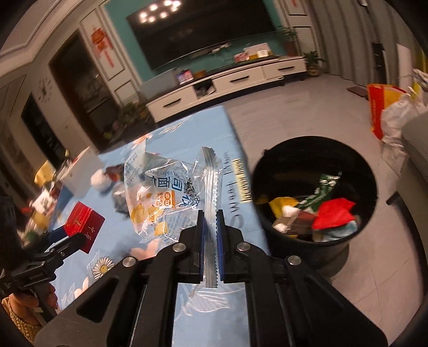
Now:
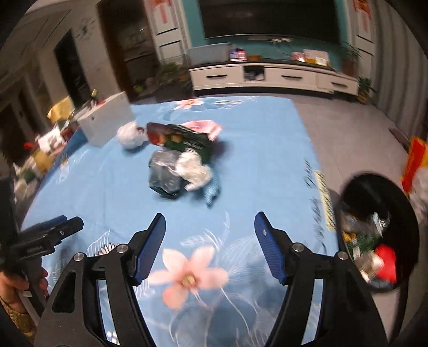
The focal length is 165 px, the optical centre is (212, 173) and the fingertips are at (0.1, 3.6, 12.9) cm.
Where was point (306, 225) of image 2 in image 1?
[223, 205]
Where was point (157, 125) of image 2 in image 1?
[111, 168]
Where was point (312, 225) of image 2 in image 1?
[228, 204]
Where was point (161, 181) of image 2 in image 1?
[121, 205]
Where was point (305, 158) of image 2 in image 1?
[226, 152]
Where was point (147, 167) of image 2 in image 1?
[111, 198]
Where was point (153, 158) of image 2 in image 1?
[113, 191]
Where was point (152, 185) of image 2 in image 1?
[117, 209]
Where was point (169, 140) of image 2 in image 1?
[122, 175]
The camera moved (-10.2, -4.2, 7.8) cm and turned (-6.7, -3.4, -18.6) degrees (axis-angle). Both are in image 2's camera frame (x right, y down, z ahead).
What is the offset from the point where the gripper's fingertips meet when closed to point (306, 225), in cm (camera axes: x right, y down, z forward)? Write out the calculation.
Same point in image 1: (223, 205)
Lens distortion: too large to triangulate
Depth: about 18.2 cm
Right of the camera: about 12.4 cm
Down from the camera: about 6.9 cm
Offset = (right, down, depth) - fingertips = (12.4, 6.9, 18.2) - (0.1, 3.6, 12.9) = (12.3, 3.3, 5.3) cm
If I closed now, would that point be between the fingertips? no
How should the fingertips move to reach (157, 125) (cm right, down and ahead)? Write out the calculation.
Same point in image 1: (111, 168)
Lens distortion: too large to triangulate
Depth: about 27.2 cm
Right of the camera: about -9.7 cm
Down from the camera: about -8.4 cm
Offset = (right, down, depth) - fingertips = (-9.7, -8.4, 27.2) - (0.1, 3.6, 12.9) = (-9.8, -12.0, 14.3) cm
If I closed now, would that point be between the fingertips? no
